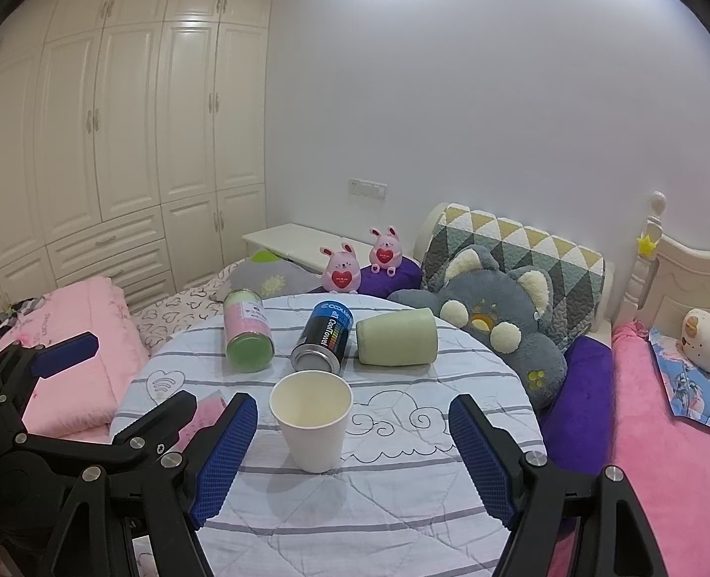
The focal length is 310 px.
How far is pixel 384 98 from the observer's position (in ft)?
4.111

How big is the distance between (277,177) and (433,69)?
1.285 metres

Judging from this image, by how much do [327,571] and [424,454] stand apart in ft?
0.527

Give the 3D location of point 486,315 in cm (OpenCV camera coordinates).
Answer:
(39.7, 7.5, 86.0)

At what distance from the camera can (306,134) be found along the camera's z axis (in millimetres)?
1662

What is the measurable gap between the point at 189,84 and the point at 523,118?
1821 mm

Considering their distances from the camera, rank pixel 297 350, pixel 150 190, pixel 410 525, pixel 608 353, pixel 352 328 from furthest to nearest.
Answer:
1. pixel 150 190
2. pixel 608 353
3. pixel 352 328
4. pixel 297 350
5. pixel 410 525

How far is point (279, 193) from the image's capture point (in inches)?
79.17

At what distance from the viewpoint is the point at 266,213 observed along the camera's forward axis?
2.190 m

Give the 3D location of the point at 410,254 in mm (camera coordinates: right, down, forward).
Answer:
(255, -160, 1383)

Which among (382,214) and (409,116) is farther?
(382,214)

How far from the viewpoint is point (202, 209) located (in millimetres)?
1795

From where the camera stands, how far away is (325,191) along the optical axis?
5.633 ft

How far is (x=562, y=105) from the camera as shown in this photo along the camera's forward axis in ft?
2.515

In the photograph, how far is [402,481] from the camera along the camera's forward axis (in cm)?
25.4

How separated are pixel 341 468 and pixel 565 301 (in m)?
0.900

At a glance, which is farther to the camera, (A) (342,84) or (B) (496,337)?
(A) (342,84)

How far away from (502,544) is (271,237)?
174.9 cm

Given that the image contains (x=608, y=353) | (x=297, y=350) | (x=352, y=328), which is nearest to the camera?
(x=297, y=350)

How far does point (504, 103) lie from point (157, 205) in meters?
1.888

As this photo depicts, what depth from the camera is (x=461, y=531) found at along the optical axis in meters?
0.198

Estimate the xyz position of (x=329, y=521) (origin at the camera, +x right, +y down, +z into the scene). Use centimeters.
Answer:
(-2.2, 20.4, 21.2)
